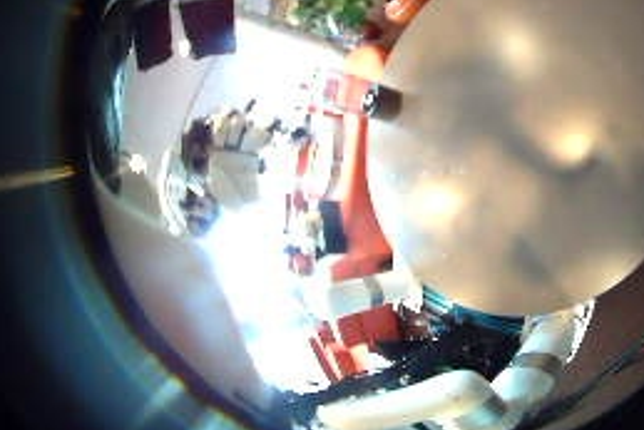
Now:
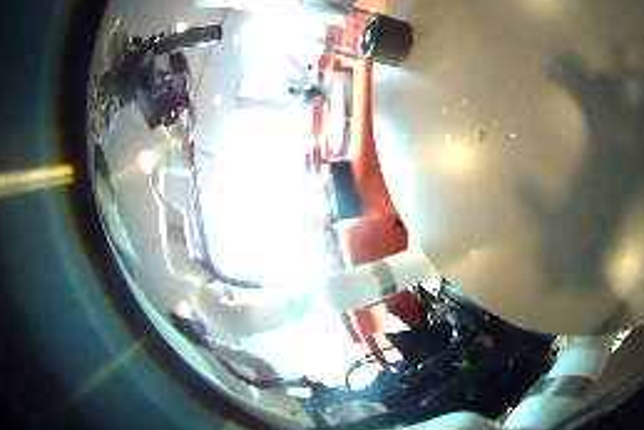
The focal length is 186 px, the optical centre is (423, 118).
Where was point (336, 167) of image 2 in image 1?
[325, 206]
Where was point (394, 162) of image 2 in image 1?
[384, 196]
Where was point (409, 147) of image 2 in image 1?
[395, 185]
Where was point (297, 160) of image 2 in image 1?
[279, 197]
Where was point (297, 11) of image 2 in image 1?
[294, 50]
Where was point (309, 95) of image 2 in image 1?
[295, 136]
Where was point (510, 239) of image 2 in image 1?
[467, 241]
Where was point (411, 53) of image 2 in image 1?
[401, 114]
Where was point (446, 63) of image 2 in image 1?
[425, 125]
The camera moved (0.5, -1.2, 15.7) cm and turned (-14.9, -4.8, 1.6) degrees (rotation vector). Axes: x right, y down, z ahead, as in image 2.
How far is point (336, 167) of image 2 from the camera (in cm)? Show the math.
Same point in image 1: (325, 206)
Lens distortion: too large to triangulate
Depth: about 107.4 cm
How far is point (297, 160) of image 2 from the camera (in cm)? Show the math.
Same point in image 1: (279, 197)
Lens distortion: too large to triangulate
Depth: about 439.2 cm
